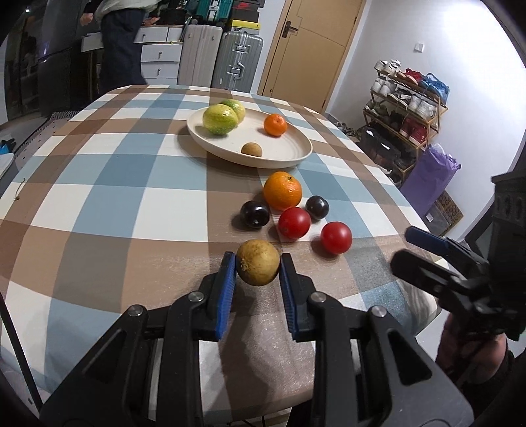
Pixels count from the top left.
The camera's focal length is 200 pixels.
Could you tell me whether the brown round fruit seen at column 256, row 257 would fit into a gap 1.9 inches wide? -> yes
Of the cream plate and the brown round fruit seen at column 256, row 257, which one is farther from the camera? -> the cream plate
